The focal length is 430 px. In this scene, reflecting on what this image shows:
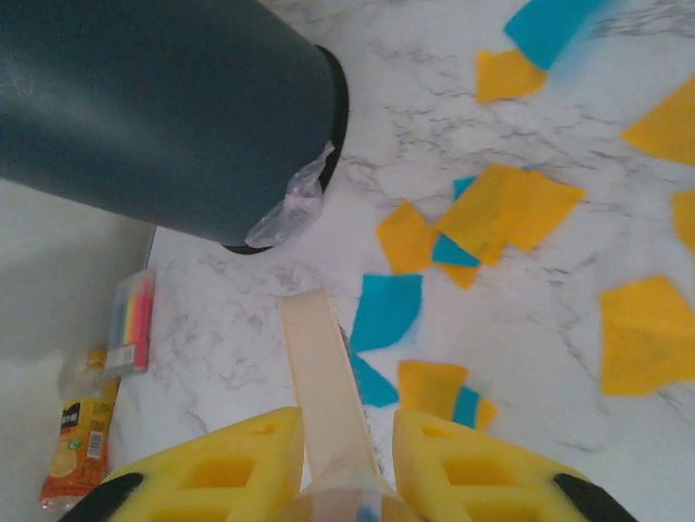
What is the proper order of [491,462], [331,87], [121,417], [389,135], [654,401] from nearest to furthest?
[491,462]
[654,401]
[389,135]
[331,87]
[121,417]

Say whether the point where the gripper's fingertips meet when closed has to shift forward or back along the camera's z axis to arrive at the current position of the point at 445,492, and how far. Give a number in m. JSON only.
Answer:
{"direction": "back", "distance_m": 0.034}

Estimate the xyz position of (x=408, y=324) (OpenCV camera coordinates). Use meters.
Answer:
(0.043, 0.042, 0.300)

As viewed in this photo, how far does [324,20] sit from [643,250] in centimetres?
38.2

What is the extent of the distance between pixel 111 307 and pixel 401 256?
533 mm

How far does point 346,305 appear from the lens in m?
0.34

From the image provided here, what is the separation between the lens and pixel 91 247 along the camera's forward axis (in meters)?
0.63

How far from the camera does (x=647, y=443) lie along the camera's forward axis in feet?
0.65

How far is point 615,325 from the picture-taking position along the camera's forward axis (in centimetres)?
21.8

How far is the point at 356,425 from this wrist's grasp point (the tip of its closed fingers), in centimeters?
5.5

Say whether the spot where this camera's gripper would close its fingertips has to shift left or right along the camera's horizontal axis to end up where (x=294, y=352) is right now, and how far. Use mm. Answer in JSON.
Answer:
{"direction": "left", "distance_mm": 21}

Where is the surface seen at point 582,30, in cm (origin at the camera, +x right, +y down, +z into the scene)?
(14.5, -14.4, 26.1)

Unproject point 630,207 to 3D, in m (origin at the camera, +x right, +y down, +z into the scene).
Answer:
(0.150, -0.030, 0.224)

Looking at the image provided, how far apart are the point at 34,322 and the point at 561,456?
65.2 centimetres

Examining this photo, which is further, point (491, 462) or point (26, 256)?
point (26, 256)

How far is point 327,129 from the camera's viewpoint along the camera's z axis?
0.37 m

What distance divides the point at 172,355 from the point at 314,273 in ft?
0.81

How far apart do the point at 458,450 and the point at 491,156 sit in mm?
250

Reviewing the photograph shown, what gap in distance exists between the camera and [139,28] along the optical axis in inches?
10.23

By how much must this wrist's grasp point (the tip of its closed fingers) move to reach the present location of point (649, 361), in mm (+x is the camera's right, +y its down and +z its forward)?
(146, 11, 112)

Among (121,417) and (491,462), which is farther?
(121,417)

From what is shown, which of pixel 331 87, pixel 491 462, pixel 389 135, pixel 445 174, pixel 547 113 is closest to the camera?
pixel 491 462

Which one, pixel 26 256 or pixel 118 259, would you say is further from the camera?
pixel 118 259

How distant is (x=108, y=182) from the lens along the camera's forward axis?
0.997 ft

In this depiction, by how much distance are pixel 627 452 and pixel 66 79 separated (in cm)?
35.9

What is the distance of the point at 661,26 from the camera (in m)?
0.23

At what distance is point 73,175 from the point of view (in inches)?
11.50
